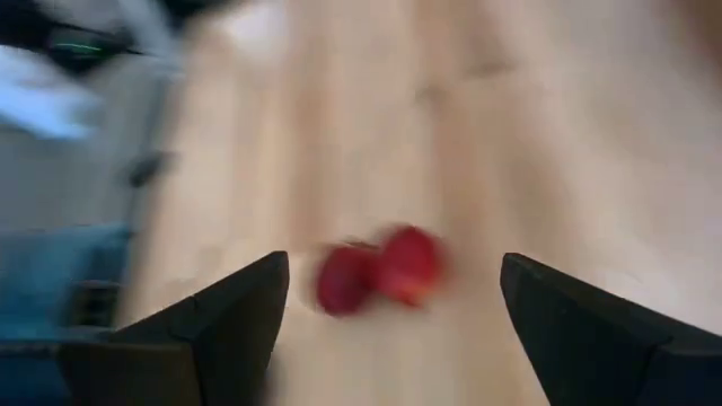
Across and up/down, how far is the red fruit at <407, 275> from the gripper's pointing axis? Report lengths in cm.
1.5 centimetres to the right and 5.8 centimetres down.
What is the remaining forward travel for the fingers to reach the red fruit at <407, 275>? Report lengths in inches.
3.6 inches.
